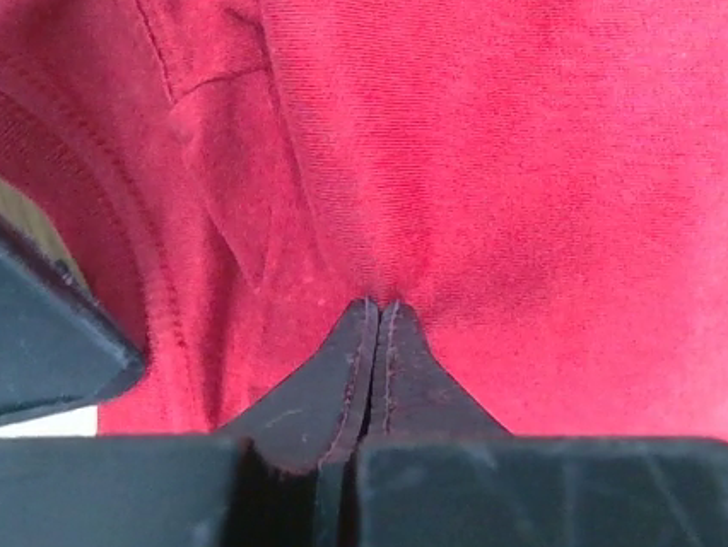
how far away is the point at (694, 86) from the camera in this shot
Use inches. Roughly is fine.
5

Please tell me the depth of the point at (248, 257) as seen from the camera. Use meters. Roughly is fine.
0.17

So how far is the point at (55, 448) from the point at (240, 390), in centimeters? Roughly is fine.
14

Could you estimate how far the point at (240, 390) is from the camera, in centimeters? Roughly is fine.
18

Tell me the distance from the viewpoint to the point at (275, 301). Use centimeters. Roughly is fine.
17

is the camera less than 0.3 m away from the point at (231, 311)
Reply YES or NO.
YES

